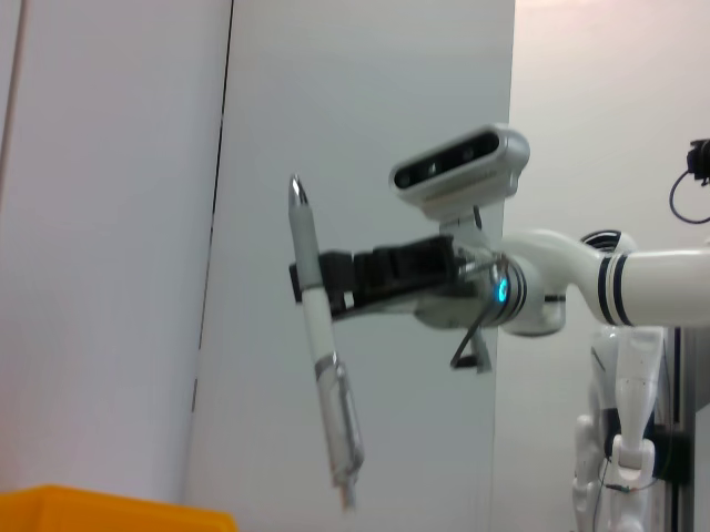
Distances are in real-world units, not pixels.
The Euclidean distance from pixel (352, 19) to pixel (384, 446) measures 0.6 meters.
Between pixel (384, 446) and pixel (617, 36), the object deeper in the scene is pixel (617, 36).
Of the pair pixel (667, 110) and pixel (539, 515), the one farther out is pixel (667, 110).
From the camera's viewpoint, the farther of pixel (352, 19) and pixel (629, 75) is pixel (629, 75).
